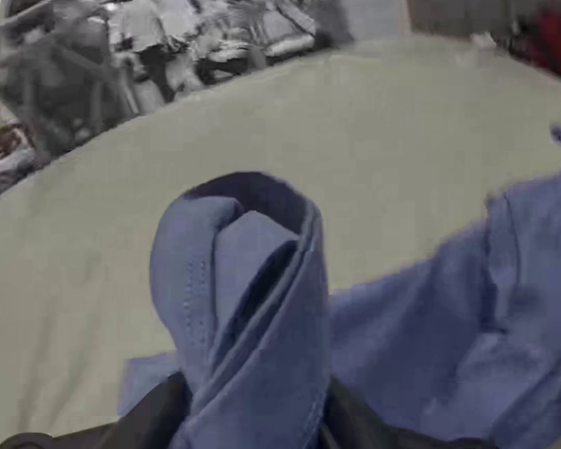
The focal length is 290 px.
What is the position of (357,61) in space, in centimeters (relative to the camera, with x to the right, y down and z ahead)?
(21.9, -43.9, 70.9)

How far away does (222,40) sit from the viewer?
3266mm

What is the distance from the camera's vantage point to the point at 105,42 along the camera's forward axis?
0.797m

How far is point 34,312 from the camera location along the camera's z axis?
0.811ft

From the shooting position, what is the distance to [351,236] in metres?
0.240

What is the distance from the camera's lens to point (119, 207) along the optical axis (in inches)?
15.03

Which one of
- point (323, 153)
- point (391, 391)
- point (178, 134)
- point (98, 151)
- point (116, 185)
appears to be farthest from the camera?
point (98, 151)

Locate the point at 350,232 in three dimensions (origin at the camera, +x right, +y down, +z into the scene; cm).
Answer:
(5.9, 0.6, 24.3)

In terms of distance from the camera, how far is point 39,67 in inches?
24.86

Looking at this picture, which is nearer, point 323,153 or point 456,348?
point 456,348

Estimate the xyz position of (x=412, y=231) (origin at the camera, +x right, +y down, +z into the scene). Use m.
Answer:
(0.108, 0.006, 0.227)

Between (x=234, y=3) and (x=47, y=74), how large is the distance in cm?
281.2

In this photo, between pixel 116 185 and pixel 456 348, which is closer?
pixel 456 348

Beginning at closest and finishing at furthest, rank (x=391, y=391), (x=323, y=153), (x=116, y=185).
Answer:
(x=391, y=391) < (x=323, y=153) < (x=116, y=185)

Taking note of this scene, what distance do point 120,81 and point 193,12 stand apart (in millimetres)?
2736

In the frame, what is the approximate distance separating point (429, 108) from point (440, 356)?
0.383 metres

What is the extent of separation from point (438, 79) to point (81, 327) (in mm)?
690

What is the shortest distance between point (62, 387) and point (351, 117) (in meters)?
0.483

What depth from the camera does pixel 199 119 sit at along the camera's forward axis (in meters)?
0.612

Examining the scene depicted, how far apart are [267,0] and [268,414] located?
3261 millimetres

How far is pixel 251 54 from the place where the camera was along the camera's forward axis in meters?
3.308

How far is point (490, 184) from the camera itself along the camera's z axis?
0.798 ft

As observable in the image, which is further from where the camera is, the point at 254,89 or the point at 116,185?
the point at 254,89
